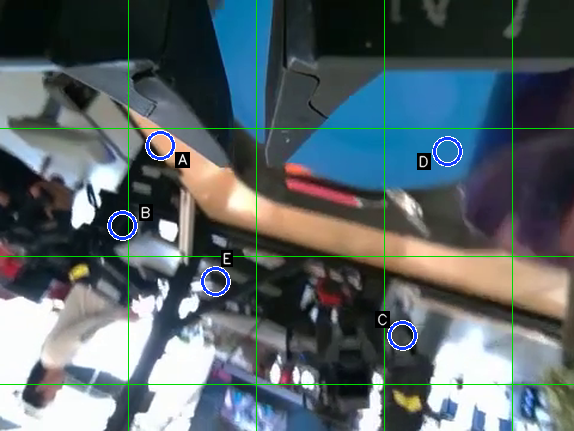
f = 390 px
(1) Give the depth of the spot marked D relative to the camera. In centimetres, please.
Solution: 34.9
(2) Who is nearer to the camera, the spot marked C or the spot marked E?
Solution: spot marked C
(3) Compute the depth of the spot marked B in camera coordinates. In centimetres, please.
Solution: 85.9
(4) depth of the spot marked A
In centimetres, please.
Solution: 57.6
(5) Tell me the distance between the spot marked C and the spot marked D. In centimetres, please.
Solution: 29.5
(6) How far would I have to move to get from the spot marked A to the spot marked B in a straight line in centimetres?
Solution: 35.7
